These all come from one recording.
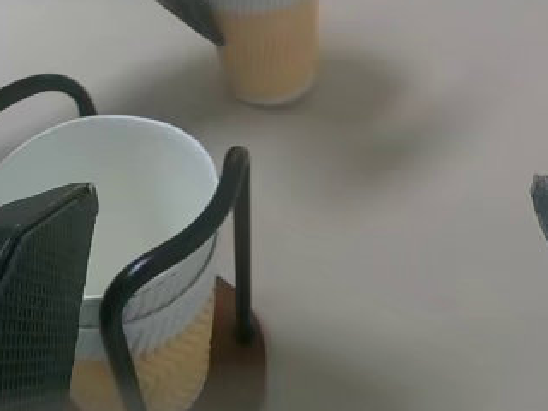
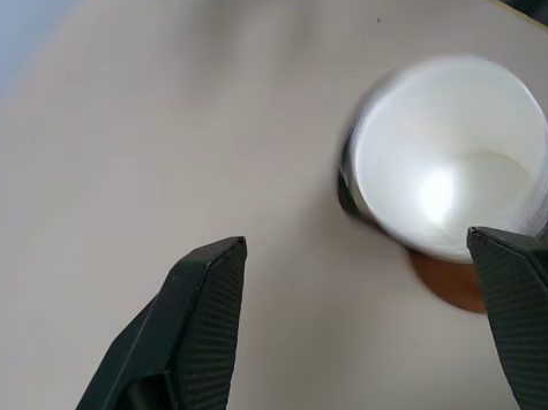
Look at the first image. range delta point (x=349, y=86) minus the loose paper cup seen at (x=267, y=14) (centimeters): 8.1
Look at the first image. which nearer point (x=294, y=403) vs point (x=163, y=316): point (x=163, y=316)
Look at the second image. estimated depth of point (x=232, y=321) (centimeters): 9.2
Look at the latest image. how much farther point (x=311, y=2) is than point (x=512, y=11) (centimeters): 8.7
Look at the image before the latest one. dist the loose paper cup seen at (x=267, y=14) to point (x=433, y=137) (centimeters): 12.6
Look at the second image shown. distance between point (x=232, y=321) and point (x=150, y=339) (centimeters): 2.8
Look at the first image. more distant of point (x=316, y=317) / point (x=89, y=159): point (x=316, y=317)
